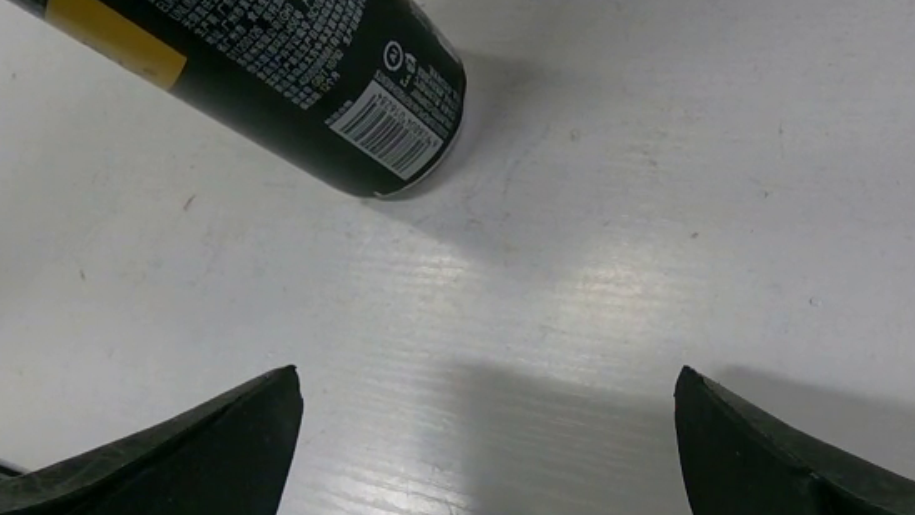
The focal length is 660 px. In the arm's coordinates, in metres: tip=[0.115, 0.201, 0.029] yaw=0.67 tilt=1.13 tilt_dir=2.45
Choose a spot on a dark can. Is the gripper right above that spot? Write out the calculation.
Dark can: at (267, 19)
Spot straight below the gripper: (530, 397)
Offset right in the picture ≈ -0.026 m
Offset up in the picture ≈ 0.072 m
Picture right, in the arm's axes = (cos(yaw), sin(yaw)) = (cos(0.67), sin(0.67)) = (0.784, 0.621)
Picture up, in the arm's axes = (-sin(yaw), cos(yaw)) = (-0.621, 0.784)
Move = offset right × picture right + offset up × picture up = -0.026 × (0.784, 0.621) + 0.072 × (-0.621, 0.784) = (-0.065, 0.040) m
Goal = tip + move = (0.115, 0.201) + (-0.065, 0.040) = (0.050, 0.241) m
Distance to move = √((-0.065)² + 0.040²) = 0.076 m
Lined up (within 0.02 m)? 0.076 ≥ 0.02, so no
